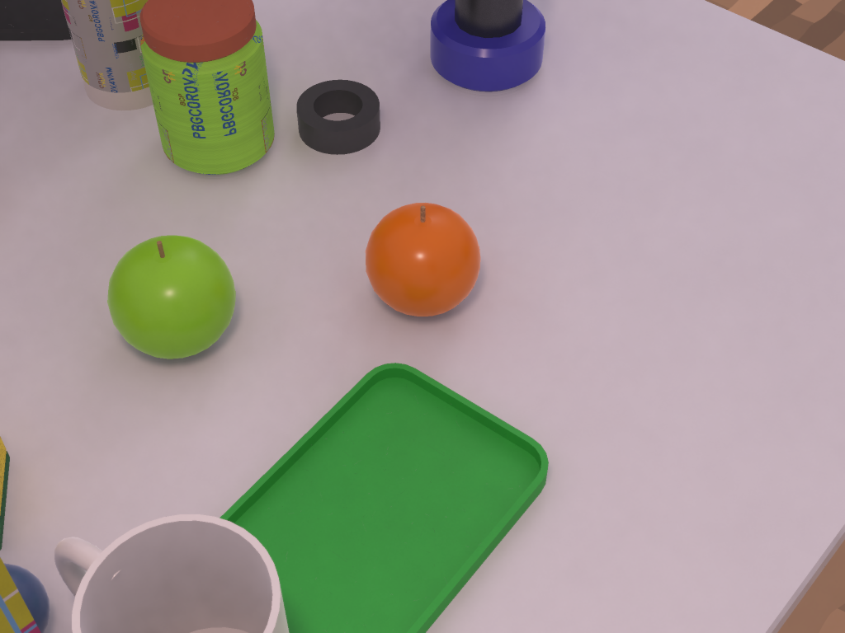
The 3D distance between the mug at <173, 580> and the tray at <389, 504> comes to 12.2 cm.
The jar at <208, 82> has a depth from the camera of 67.6 cm.
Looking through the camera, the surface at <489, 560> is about 55.3 cm away.
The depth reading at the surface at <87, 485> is 58.1 cm.
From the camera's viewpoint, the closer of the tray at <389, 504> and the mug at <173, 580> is the mug.
